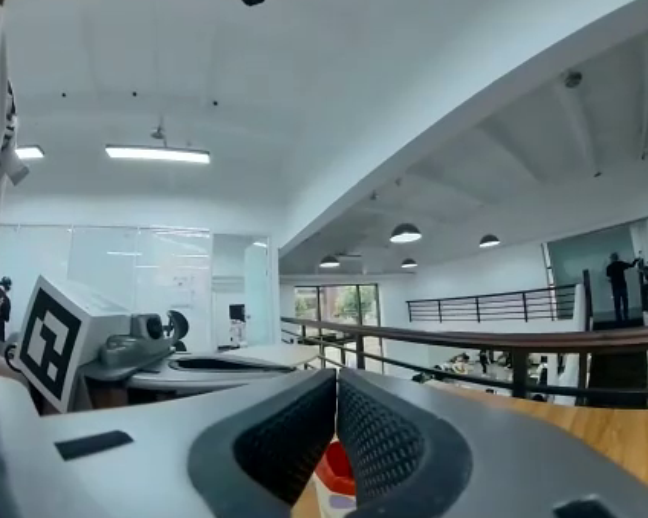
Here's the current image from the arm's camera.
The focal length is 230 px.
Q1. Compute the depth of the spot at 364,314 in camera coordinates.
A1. Its depth is about 7558 millimetres.

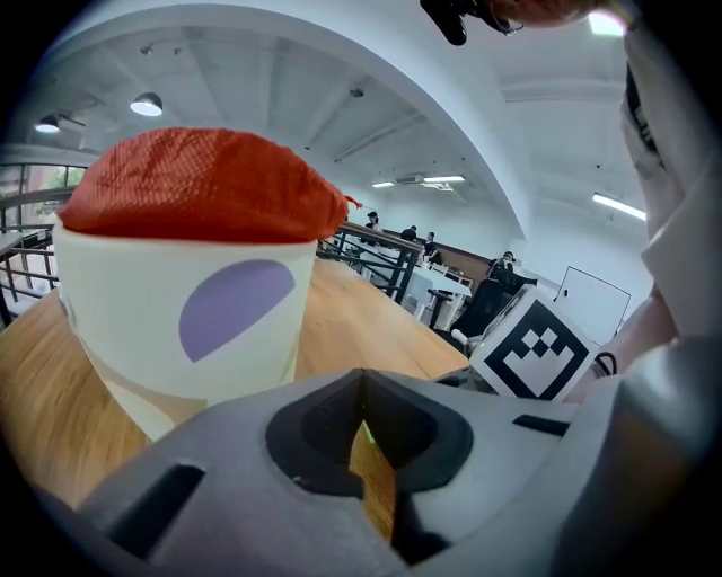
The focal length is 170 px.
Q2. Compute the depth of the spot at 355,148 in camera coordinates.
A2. Its depth is about 4248 millimetres.

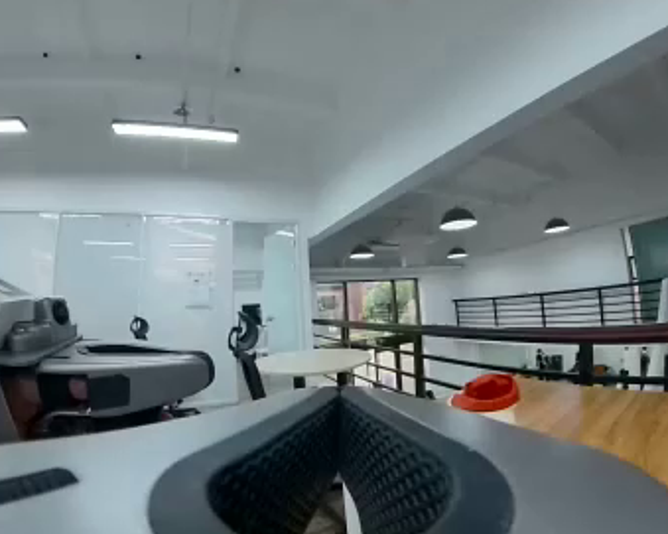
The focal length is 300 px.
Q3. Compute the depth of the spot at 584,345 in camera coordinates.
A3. Its depth is about 1142 millimetres.

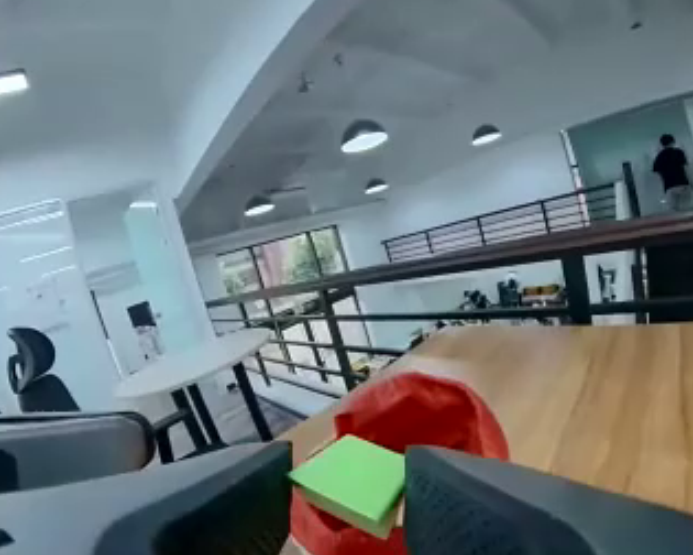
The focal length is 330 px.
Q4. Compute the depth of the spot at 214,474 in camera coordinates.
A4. Its depth is about 69 millimetres.

